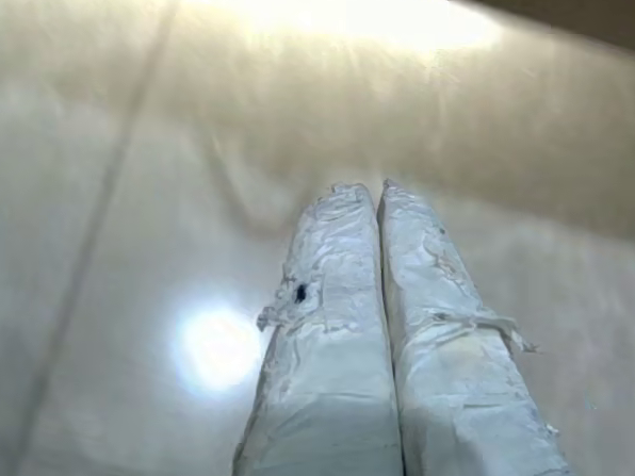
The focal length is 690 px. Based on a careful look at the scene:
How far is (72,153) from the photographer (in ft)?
2.116

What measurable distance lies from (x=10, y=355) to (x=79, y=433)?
9.0 centimetres

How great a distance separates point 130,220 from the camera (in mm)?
633

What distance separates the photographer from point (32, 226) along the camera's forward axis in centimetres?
61.8

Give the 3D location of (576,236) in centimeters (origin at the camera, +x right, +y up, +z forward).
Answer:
(26.7, 0.1, 70.7)

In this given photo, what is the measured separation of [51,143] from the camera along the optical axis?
2.117ft

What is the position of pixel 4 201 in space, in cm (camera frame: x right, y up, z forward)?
(-28.3, 3.3, 62.2)

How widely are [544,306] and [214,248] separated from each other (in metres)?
0.327

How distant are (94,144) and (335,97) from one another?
242mm

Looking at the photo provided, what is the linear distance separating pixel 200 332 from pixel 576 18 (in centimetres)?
39.9

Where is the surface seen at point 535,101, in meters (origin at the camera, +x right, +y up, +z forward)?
(0.237, 0.148, 0.750)

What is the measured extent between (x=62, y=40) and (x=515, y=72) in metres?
0.475

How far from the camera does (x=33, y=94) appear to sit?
658 millimetres

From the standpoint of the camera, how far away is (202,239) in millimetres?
638

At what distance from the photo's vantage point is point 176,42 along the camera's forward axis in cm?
69.8

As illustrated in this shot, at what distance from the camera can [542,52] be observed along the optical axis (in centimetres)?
77.6

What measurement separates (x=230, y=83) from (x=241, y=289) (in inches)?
8.34

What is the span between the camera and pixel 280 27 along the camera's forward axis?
72.1 cm
